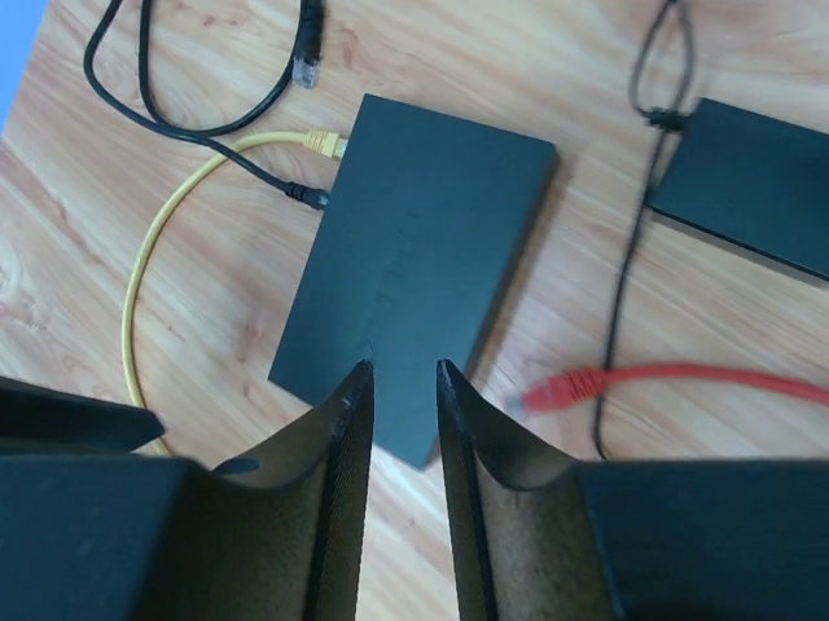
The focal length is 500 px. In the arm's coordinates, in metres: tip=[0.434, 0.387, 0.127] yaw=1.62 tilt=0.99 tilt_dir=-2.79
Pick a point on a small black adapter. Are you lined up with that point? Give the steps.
Small black adapter: pixel (744, 184)
Spot straight below the gripper: (494, 361)
Offset right in the picture ~ 0.100 m
Offset up in the picture ~ 0.065 m
Picture right, in the arm's axes = (cos(yaw), sin(yaw)) = (cos(1.62), sin(1.62)) = (-0.049, 0.999)
Picture up, in the arm's axes = (-sin(yaw), cos(yaw)) = (-0.999, -0.049)
Move = offset right * picture right + offset up * picture up = 0.100 * (-0.049, 0.999) + 0.065 * (-0.999, -0.049) = (-0.070, 0.097) m
Goal = tip + move = (0.434, 0.387) + (-0.070, 0.097) = (0.364, 0.484) m
Distance to move = sqrt((-0.070)**2 + 0.097**2) = 0.120 m
Lined up (within 0.02 m)? 0.120 >= 0.02, so no
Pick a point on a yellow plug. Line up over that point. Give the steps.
Yellow plug: pixel (327, 142)
Spot straight below the gripper: (494, 361)
Offset right in the picture ~ -0.082 m
Offset up in the picture ~ 0.114 m
Picture right, in the arm's axes = (cos(yaw), sin(yaw)) = (cos(1.62), sin(1.62)) = (-0.049, 0.999)
Picture up, in the arm's axes = (-sin(yaw), cos(yaw)) = (-0.999, -0.049)
Move = offset right * picture right + offset up * picture up = -0.082 * (-0.049, 0.999) + 0.114 * (-0.999, -0.049) = (-0.110, -0.088) m
Goal = tip + move = (0.434, 0.387) + (-0.110, -0.088) = (0.324, 0.299) m
Distance to move = sqrt((-0.110)**2 + (-0.088)**2) = 0.141 m
Lined up before moving (within 0.02 m)? 0.141 >= 0.02, so no
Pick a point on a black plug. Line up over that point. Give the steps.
Black plug: pixel (308, 29)
Spot straight below the gripper: (494, 361)
Offset right in the picture ~ -0.100 m
Offset up in the picture ~ 0.185 m
Picture right, in the arm's axes = (cos(yaw), sin(yaw)) = (cos(1.62), sin(1.62)) = (-0.049, 0.999)
Picture up, in the arm's axes = (-sin(yaw), cos(yaw)) = (-0.999, -0.049)
Move = offset right * picture right + offset up * picture up = -0.100 * (-0.049, 0.999) + 0.185 * (-0.999, -0.049) = (-0.180, -0.109) m
Goal = tip + move = (0.434, 0.387) + (-0.180, -0.109) = (0.254, 0.278) m
Distance to move = sqrt((-0.180)**2 + (-0.109)**2) = 0.210 m
Lined up before moving (within 0.02 m)? 0.210 >= 0.02, so no
